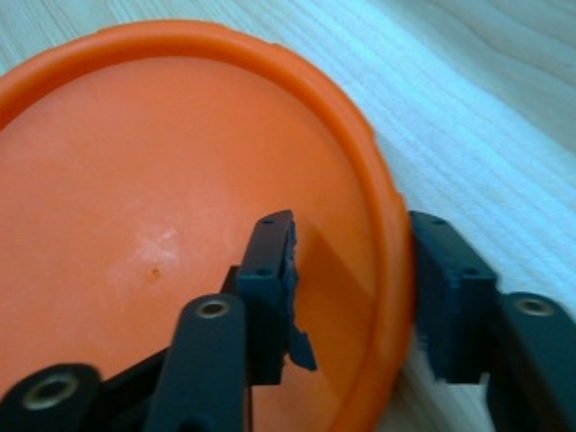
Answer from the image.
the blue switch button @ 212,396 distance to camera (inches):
not visible
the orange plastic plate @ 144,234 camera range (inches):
4.4
